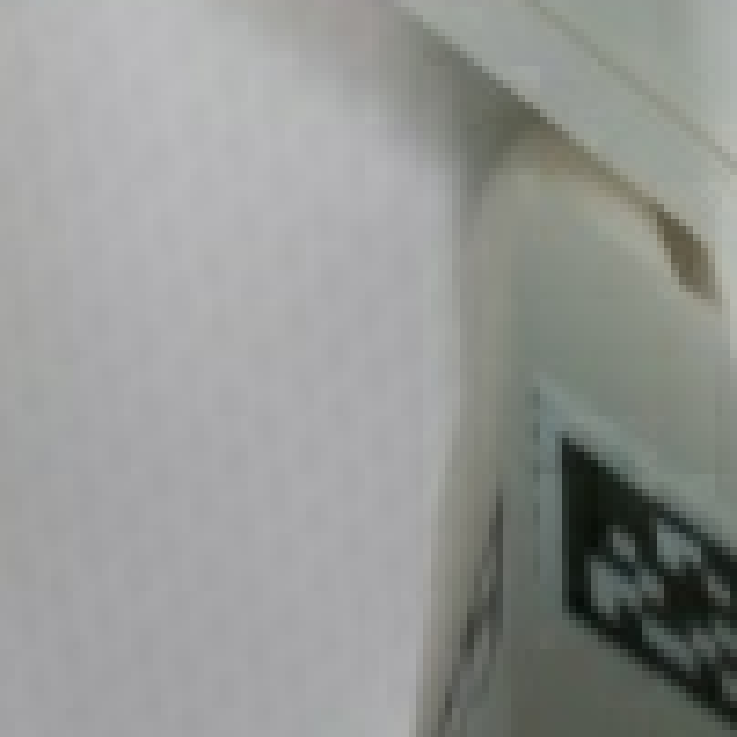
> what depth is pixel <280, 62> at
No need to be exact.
18 centimetres.
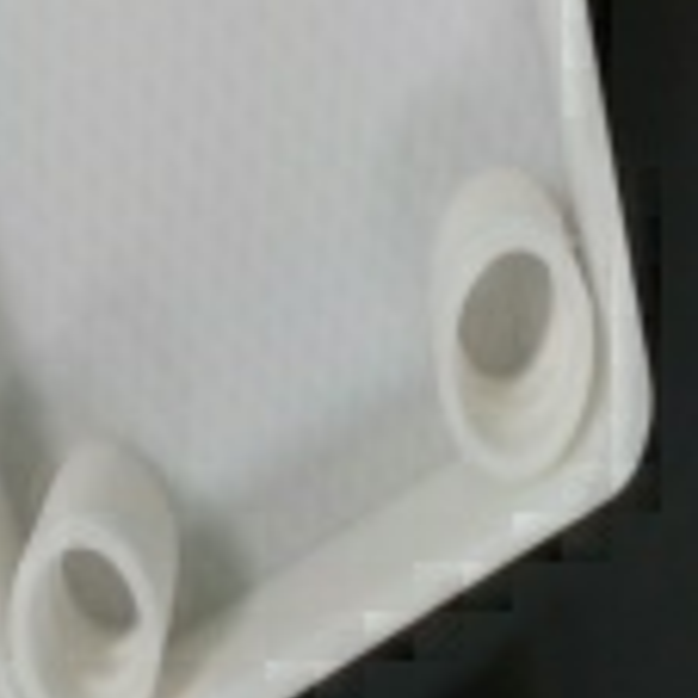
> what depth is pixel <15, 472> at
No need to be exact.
24 centimetres.
